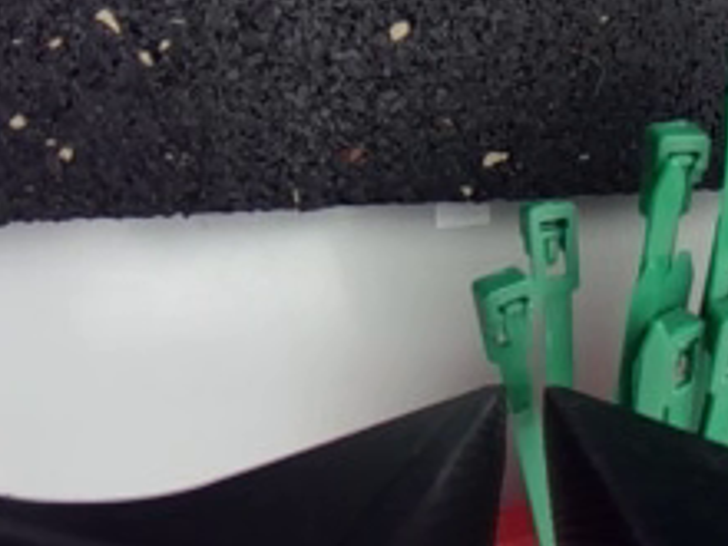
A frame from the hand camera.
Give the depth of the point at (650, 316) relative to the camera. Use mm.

It's about 104 millimeters away.

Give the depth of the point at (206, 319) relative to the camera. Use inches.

It's about 7.1 inches away.

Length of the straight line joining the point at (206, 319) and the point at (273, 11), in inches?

2.9 inches

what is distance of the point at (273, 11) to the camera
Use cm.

That's 15.3 centimeters.

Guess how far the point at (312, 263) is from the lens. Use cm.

About 18.2 centimeters from the camera.

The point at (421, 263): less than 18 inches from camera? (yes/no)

yes

